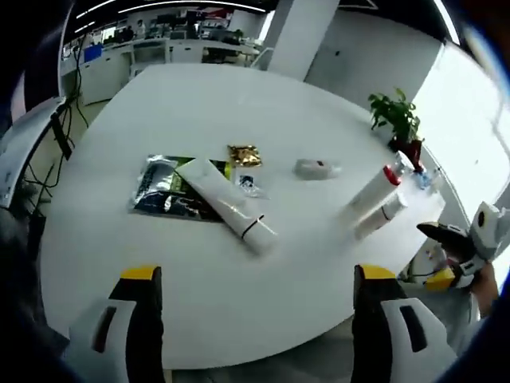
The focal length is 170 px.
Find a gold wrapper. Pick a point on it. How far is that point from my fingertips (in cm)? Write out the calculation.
Where the fingertips would meet: at (254, 256), depth ≈ 12.4 cm
Gold wrapper: at (245, 155), depth ≈ 33.0 cm
Forward = object depth - fingertip depth = 33.0 - 12.4 = 20.6 cm
Right of the fingertips ≈ -2.3 cm
Down from the fingertips ≈ -12.1 cm
Total distance = sqrt(forward^2 + right^2 + down^2) = sqrt(20.6^2 + (-2.3)^2 + (-12.1)^2) = 24.0 cm
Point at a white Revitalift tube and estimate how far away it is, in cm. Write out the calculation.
Pixel: (225, 199)
Opposite edges: (218, 213), (241, 191)
Span in the image = sqrt((241 - 218)^2 + (213 - 191)^2) = 32 px
Real span ≈ 4.8 cm
Distance from the camera = focal length * real span / span in the image = 170 * 4.8 / 32 = 25.5 cm
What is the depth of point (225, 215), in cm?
22.5
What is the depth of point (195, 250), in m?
0.201
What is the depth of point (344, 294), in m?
0.210
